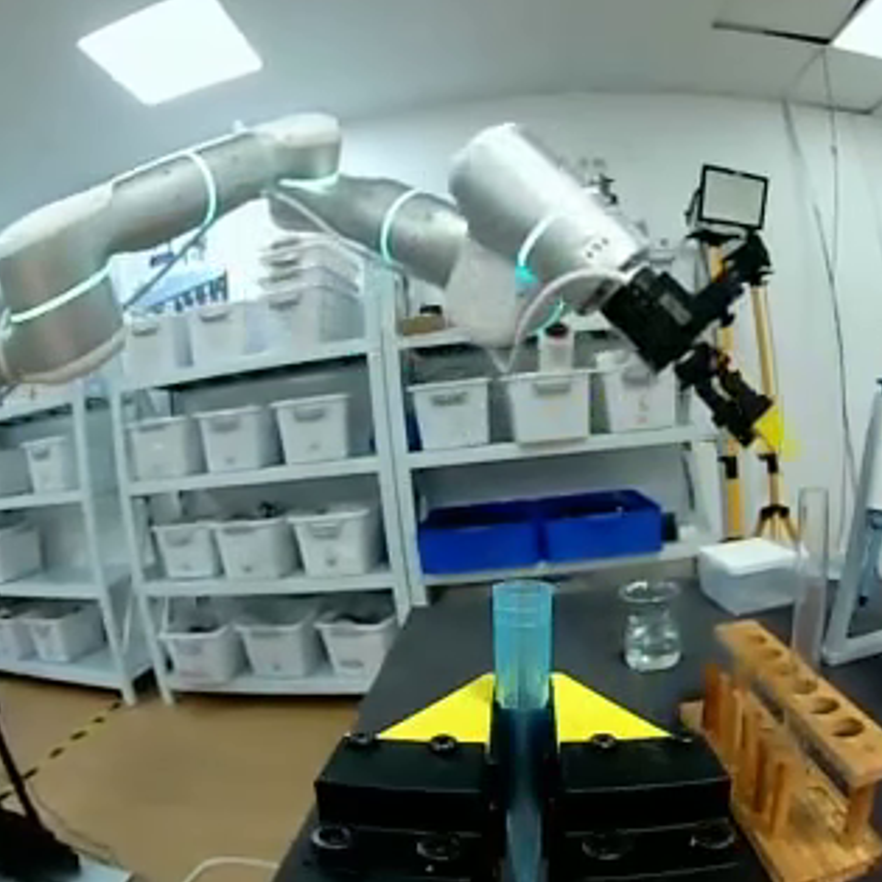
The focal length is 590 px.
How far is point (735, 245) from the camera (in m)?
2.078
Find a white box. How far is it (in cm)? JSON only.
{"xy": [550, 401], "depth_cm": 195.8}
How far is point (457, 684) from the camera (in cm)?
59.9
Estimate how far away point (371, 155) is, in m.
2.480
